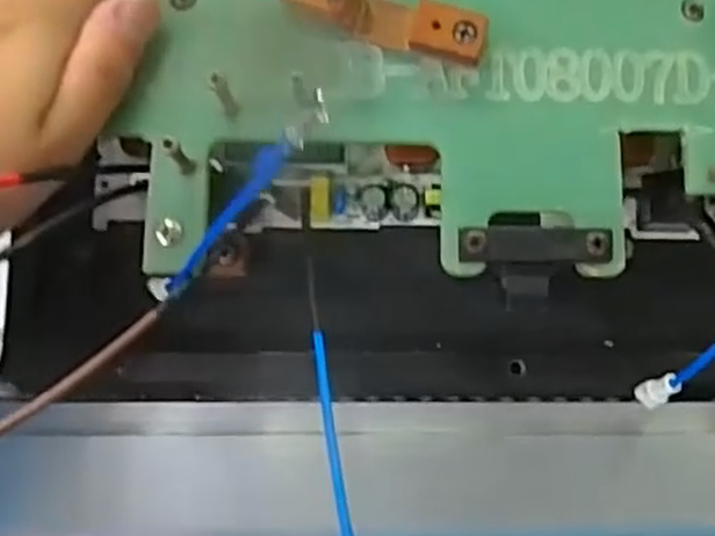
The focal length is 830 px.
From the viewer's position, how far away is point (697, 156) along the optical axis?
0.244 meters

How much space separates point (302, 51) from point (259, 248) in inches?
2.96

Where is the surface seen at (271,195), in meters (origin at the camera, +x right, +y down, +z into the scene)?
(-0.029, -0.026, 0.297)

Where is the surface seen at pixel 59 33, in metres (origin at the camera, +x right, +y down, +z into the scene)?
(-0.082, -0.066, 0.242)

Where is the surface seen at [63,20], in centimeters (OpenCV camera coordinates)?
(-8.1, -7.0, 24.3)

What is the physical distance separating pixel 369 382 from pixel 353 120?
9.9 cm

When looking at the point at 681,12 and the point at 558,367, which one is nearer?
the point at 681,12

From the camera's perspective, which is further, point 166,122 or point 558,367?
point 558,367

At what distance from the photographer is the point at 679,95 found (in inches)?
9.68

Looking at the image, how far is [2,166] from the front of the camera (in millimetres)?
232

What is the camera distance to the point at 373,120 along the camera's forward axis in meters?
0.252

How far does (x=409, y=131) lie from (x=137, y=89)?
0.269ft

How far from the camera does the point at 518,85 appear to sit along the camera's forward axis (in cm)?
25.0

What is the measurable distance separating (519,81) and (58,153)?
0.443 feet

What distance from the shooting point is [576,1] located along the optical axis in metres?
0.253

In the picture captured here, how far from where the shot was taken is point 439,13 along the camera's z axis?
0.245 m

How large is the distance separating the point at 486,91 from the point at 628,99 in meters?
0.044

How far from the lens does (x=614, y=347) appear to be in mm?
284

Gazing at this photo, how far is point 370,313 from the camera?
300 millimetres

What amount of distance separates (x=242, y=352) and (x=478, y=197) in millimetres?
108
